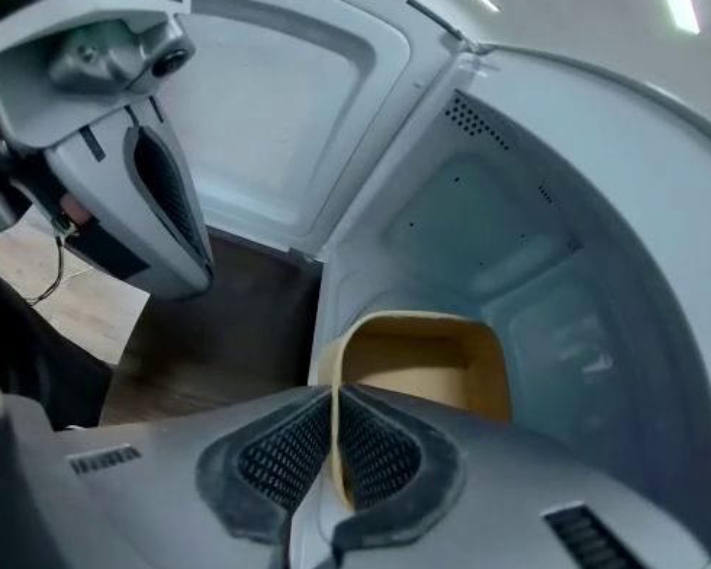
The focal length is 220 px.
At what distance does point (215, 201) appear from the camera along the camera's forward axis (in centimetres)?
18.4

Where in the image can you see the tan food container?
(421, 366)

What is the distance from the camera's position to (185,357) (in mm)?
153

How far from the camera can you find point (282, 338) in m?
0.206

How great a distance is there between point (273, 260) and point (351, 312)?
116mm

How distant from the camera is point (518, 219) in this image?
8.22 inches

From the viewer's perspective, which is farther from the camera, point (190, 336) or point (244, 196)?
point (244, 196)

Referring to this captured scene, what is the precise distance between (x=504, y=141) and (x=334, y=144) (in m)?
0.128

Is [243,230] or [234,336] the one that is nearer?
[234,336]

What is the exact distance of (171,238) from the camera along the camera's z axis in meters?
0.077

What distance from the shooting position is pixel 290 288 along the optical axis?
238mm

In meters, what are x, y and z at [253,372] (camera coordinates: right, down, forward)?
(-0.091, 0.080, 0.178)

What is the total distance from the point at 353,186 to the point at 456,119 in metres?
0.095

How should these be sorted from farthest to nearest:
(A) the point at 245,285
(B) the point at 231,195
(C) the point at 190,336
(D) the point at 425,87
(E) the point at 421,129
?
(A) the point at 245,285 > (B) the point at 231,195 > (C) the point at 190,336 > (E) the point at 421,129 > (D) the point at 425,87

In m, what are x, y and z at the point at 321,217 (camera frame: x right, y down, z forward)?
(-0.033, -0.066, 0.206)

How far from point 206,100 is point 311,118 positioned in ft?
0.282

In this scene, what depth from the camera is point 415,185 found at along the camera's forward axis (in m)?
0.170

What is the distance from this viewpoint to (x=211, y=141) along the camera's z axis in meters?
0.145
